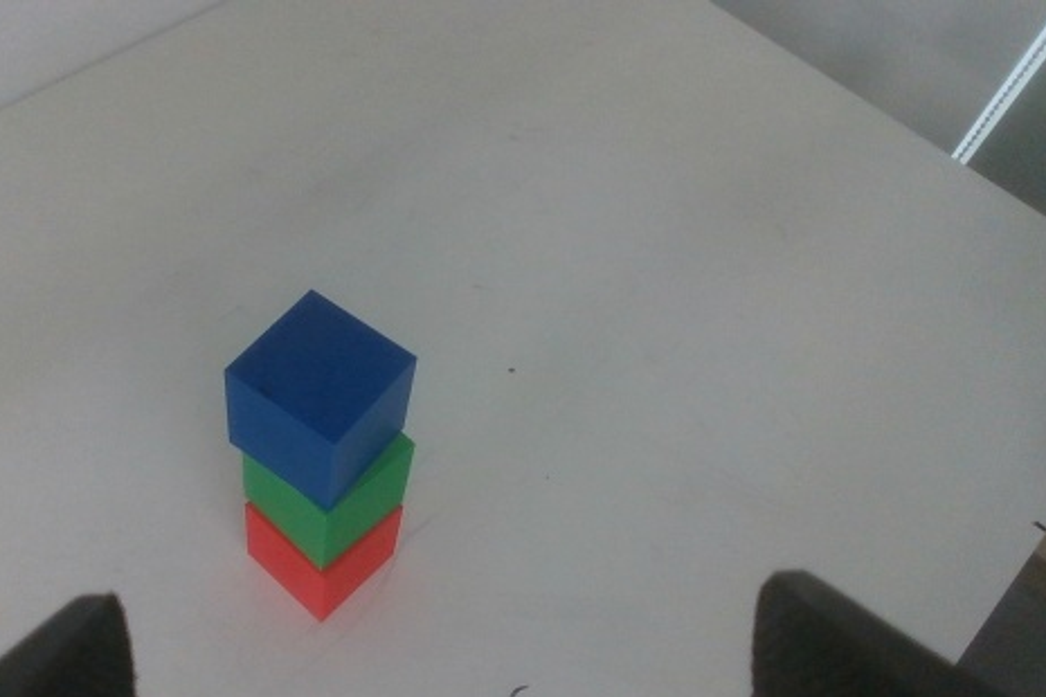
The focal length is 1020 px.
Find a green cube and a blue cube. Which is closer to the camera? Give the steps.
Green cube: pixel (322, 529), depth ≈ 40.3 cm
Blue cube: pixel (318, 381), depth ≈ 35.8 cm
Compare the depths: 35.8 < 40.3
Closer to the camera: blue cube
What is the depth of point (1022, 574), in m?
0.53
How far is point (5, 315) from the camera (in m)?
0.58
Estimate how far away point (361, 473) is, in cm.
39.1
